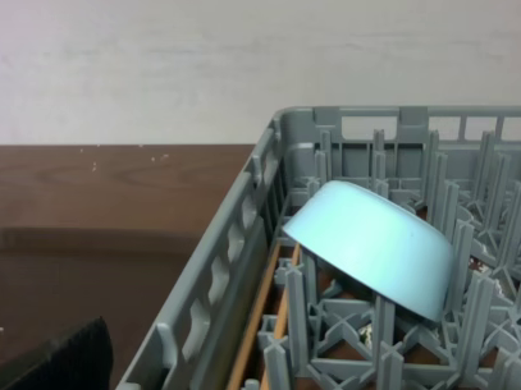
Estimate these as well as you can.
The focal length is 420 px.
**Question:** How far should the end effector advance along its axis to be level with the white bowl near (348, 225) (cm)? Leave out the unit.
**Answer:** 13.6

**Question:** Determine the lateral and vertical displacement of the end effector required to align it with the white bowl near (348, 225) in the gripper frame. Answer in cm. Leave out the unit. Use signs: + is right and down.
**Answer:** [1.5, 4.1]

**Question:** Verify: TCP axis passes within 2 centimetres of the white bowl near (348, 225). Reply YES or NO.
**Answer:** NO.

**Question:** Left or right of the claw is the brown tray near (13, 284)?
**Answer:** left

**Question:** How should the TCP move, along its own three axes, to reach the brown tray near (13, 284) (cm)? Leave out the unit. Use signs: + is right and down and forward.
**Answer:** [-27.6, 15.2, 22.8]

